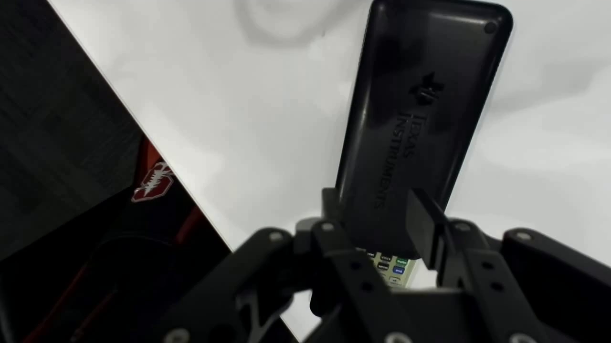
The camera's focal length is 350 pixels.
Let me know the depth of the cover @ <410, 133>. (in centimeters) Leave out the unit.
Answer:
25.2
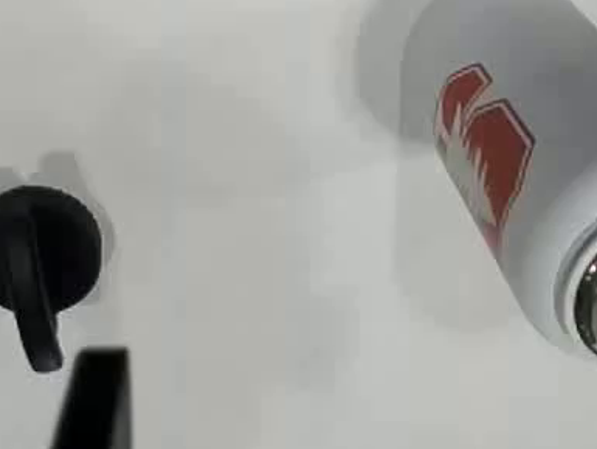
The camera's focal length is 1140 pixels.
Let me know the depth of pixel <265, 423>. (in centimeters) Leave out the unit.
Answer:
70.0
